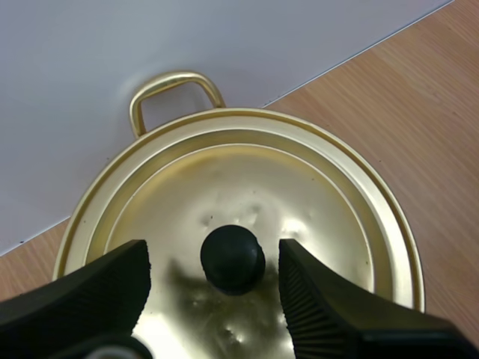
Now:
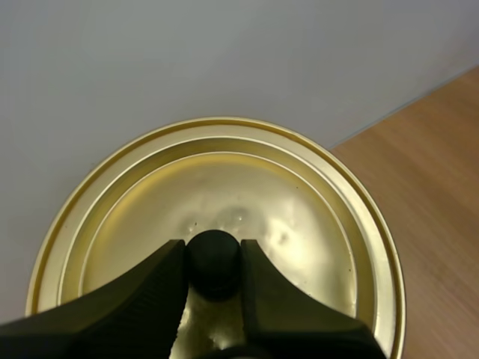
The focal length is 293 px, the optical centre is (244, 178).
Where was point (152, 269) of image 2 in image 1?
on the gripper
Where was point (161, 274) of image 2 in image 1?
on the gripper
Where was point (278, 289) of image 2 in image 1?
on the gripper
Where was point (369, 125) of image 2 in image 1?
[431, 12]
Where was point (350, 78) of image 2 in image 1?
out of view
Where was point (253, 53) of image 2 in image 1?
out of view
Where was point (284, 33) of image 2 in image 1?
out of view
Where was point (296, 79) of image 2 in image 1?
out of view
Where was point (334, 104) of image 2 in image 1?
out of view
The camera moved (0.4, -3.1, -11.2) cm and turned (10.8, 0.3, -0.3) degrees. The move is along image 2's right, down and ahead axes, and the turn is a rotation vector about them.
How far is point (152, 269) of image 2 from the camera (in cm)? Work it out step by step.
Same point in image 1: it moves with the camera, so can't triangulate
Depth ≈ 9.2 cm
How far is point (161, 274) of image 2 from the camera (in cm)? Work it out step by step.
Same point in image 1: it moves with the camera, so can't triangulate
Depth ≈ 9.5 cm
